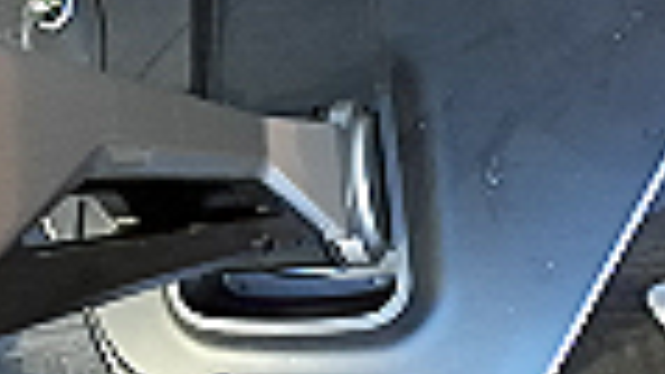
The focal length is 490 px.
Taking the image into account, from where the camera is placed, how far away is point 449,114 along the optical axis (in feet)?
1.311

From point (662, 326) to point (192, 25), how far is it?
0.642 metres

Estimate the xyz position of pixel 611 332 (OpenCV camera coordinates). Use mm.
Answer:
(346, 180, 615)

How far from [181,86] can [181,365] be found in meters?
0.266

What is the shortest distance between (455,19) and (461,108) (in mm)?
76

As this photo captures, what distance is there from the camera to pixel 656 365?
59.9 centimetres

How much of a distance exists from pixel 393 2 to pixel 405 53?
4.8 cm

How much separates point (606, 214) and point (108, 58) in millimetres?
483

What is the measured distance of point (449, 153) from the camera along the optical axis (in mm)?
396

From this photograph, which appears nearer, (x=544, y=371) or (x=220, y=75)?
(x=544, y=371)

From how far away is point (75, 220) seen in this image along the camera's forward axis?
0.485m

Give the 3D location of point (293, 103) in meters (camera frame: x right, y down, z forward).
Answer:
(-0.037, -0.079, 0.462)

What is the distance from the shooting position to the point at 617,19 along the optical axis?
1.219ft

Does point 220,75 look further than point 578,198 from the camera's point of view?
Yes

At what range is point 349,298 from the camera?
40.9 centimetres

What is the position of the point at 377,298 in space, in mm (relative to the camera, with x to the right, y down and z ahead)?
(36, 91, 399)

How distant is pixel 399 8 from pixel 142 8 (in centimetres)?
26.9

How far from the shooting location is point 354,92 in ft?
1.453

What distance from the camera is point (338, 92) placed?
0.449 metres

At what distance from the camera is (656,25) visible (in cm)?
36.4
